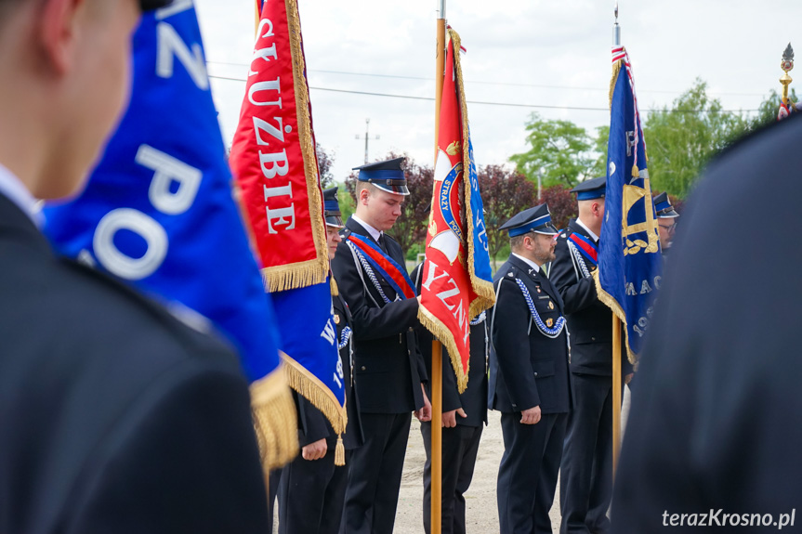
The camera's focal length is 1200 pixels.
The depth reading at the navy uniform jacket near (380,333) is 4.19 m.
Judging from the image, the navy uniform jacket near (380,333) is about 0.71 m long.
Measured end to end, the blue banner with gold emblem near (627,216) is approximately 1.27 m.
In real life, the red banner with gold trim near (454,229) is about 1.29 m long.
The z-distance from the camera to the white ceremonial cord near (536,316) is 4.67 m.
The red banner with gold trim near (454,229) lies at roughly 4.27 m from the camera.
